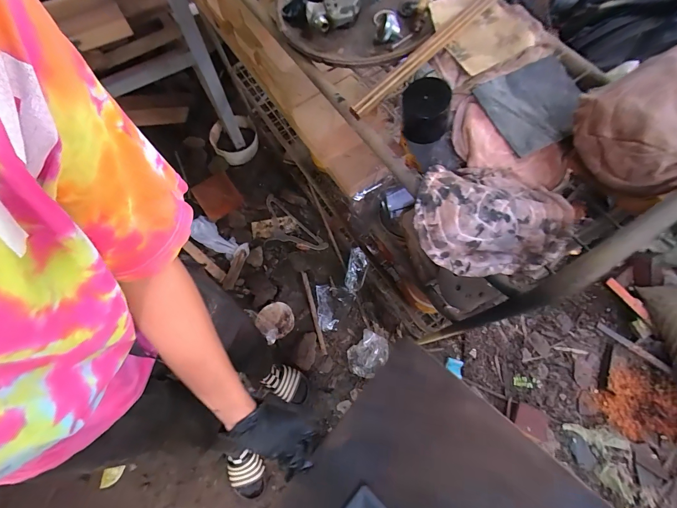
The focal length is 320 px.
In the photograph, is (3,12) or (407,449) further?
(407,449)

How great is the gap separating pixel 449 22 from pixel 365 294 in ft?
3.32

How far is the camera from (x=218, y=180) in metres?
1.68

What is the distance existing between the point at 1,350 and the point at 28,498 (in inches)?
56.36

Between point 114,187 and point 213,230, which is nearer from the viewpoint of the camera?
point 114,187

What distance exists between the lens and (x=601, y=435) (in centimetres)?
112.5

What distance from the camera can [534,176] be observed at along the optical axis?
1.352 ft

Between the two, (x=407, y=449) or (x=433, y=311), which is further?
(x=433, y=311)

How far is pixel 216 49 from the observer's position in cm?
135.1

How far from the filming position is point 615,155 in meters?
0.35

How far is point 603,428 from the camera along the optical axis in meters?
1.14

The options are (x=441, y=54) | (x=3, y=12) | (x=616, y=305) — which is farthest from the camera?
(x=616, y=305)

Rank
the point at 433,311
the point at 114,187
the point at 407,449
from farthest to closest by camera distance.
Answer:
1. the point at 433,311
2. the point at 407,449
3. the point at 114,187

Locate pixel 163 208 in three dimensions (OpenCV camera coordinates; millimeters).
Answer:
(-186, -49, 343)

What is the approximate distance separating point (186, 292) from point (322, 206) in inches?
44.88

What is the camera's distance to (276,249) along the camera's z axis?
1.49 meters

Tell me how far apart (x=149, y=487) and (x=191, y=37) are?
5.679 feet

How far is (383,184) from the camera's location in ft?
2.47

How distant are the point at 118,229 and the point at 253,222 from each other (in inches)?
51.61

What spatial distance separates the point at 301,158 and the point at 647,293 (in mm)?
1469

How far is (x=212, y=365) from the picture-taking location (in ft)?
1.30

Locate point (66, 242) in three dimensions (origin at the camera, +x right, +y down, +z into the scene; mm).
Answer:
(-200, -8, 237)

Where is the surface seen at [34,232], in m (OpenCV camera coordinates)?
(-0.209, -0.015, 0.221)
